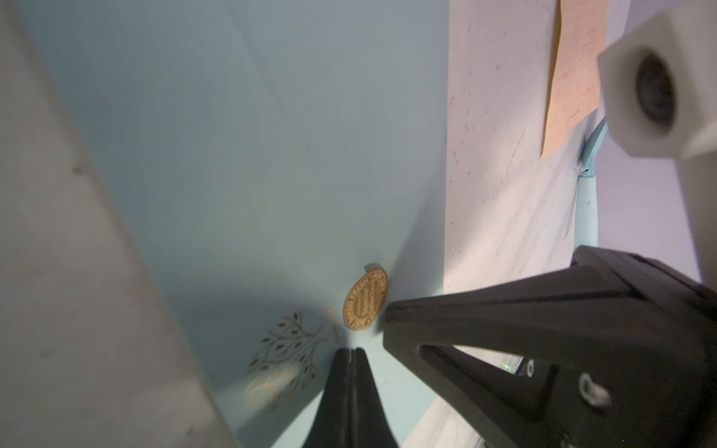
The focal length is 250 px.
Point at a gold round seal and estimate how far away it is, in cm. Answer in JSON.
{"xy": [365, 301], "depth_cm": 10.3}
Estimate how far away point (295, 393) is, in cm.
8.8
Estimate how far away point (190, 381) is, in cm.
6.4
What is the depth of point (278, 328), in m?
0.078
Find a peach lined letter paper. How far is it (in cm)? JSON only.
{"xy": [573, 69], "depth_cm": 21.6}
